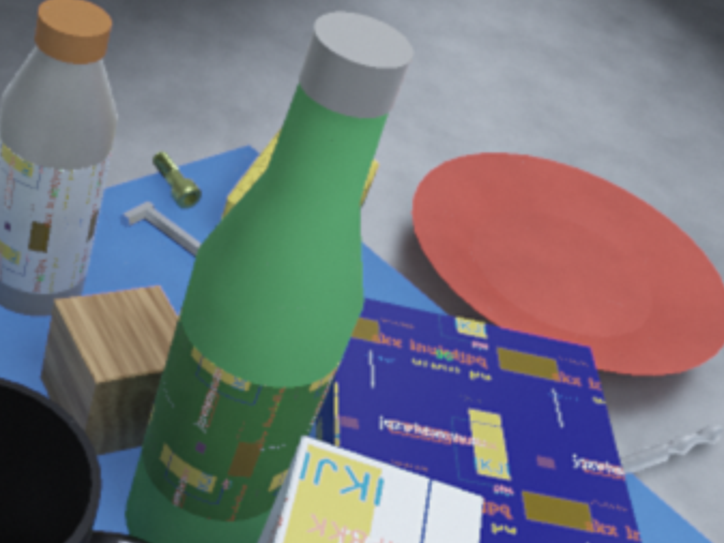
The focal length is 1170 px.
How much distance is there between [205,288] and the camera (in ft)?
1.257

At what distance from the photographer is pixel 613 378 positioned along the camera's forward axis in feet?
2.121

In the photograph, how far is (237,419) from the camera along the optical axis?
1.317ft

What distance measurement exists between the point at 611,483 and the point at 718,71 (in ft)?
1.852

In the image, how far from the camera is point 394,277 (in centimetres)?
65.5

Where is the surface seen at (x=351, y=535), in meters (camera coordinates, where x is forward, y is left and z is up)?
(0.338, 0.003, -0.077)

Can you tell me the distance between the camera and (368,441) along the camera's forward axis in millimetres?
505

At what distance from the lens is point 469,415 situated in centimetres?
53.8

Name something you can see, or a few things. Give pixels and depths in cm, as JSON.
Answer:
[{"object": "book", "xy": [540, 509], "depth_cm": 50.6}, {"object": "hex key", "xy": [162, 226], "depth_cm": 61.8}]

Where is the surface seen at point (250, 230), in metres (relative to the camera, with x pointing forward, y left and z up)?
(0.372, 0.036, 0.013)

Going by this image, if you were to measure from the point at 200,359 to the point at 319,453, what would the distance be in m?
0.061

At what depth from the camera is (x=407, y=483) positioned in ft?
1.184

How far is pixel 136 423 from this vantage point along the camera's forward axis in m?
0.489
